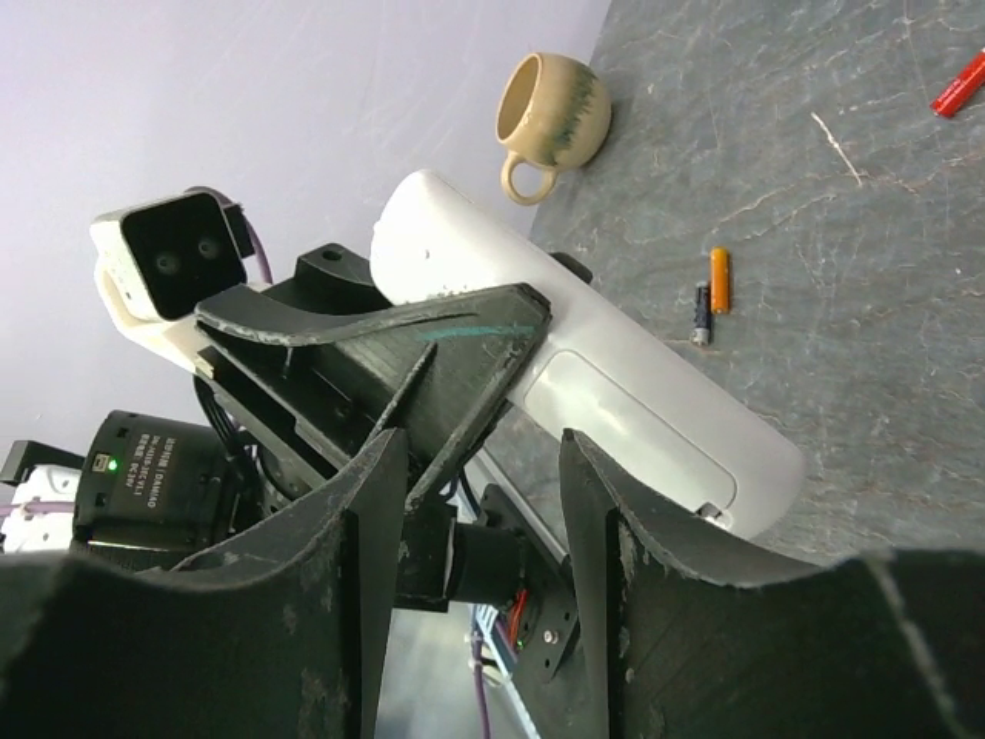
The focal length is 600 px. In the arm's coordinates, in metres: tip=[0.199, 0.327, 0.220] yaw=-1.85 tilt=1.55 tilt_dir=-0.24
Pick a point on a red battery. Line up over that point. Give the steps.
Red battery: at (951, 99)
Where the gripper would land: (962, 565)
Gap right in the picture ≈ 0.089 m
Gap up in the picture ≈ 0.183 m
Picture right, in the arm's axes = (cos(yaw), sin(yaw)) = (cos(-1.85), sin(-1.85)) = (-0.276, -0.961)
Picture up, in the arm's axes = (-sin(yaw), cos(yaw)) = (0.961, -0.276)
Move = gap right × picture right + gap up × picture up = 0.089 × (-0.276, -0.961) + 0.183 × (0.961, -0.276) = (0.151, -0.136) m
Target = tip + move = (0.199, 0.327) + (0.151, -0.136) = (0.350, 0.191) m
Length of the move = √(0.151² + (-0.136)²) = 0.203 m
Lined up to begin with (within 0.02 m)? 0.203 ≥ 0.02, so no
